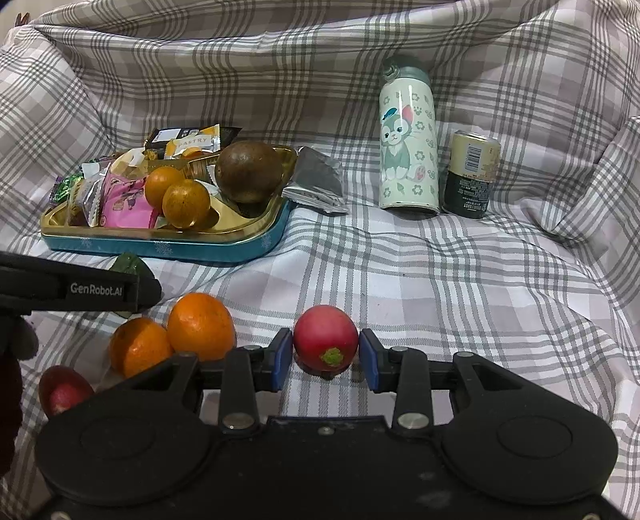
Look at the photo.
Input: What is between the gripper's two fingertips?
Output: a round red radish-like object
Input: camera to the can at column 472, row 174 distance pls
Output: 28.7 cm
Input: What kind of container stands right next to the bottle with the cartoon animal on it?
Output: can
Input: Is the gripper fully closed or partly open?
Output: partly open
